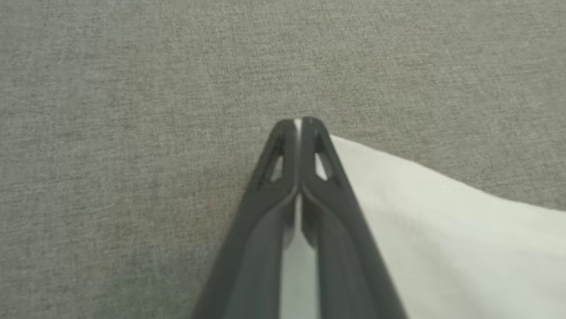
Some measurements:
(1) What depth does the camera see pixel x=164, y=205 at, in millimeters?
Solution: 132 mm
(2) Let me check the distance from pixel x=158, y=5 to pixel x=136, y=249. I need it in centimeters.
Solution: 10.2 cm
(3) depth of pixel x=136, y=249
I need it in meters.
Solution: 0.127 m
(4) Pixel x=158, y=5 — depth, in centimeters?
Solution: 16.3 cm
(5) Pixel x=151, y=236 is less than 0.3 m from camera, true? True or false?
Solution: True
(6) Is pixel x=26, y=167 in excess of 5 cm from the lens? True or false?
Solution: True
